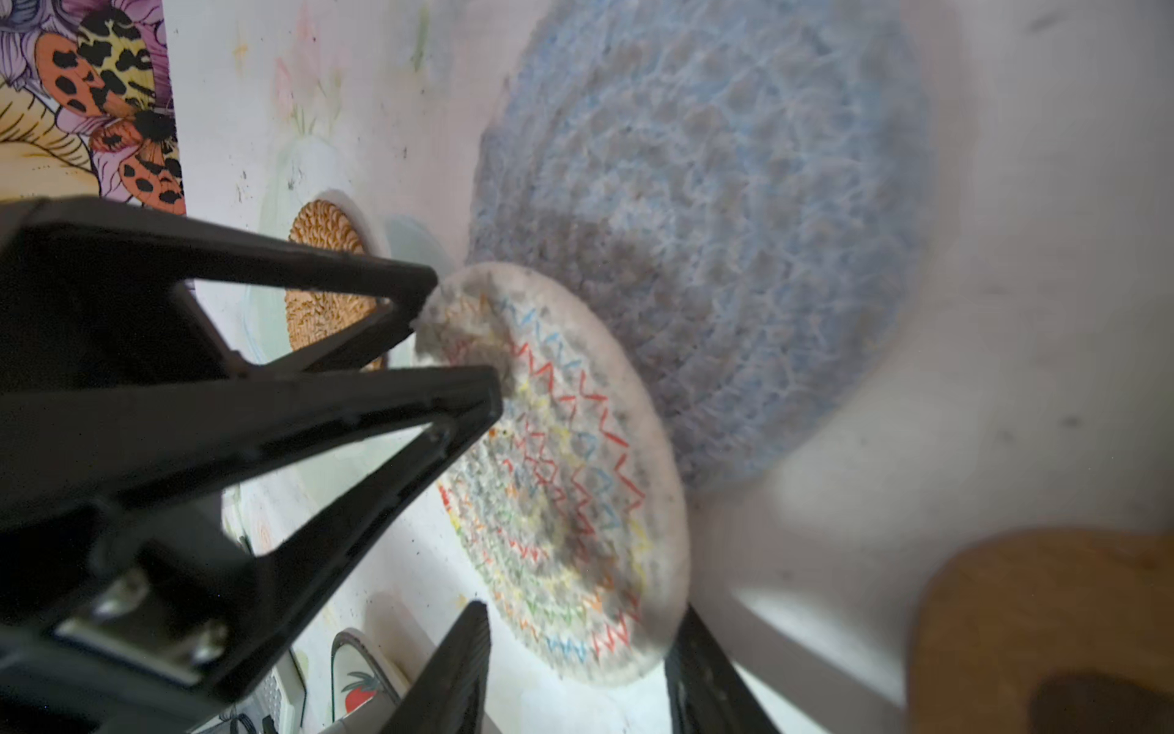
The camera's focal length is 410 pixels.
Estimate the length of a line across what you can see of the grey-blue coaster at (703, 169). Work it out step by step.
Real size ≈ 10.4 cm
Edge pixels: (471, 244), (921, 244)
Size in pixels = 921 - 471 = 450 px
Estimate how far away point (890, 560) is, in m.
0.067
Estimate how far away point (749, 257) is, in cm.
7.3
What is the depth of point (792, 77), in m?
0.065
